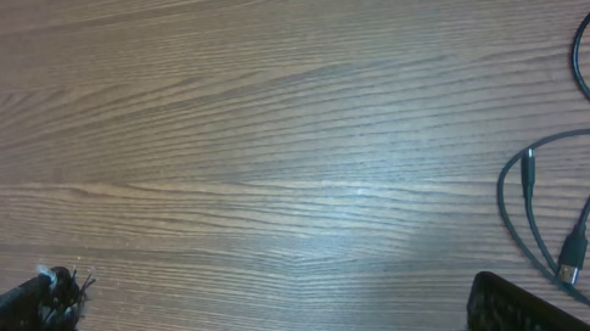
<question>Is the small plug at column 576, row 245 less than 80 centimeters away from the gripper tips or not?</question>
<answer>yes</answer>
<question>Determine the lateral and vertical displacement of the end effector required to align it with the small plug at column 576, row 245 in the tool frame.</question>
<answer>24.2 centimeters right; 13.6 centimeters down</answer>
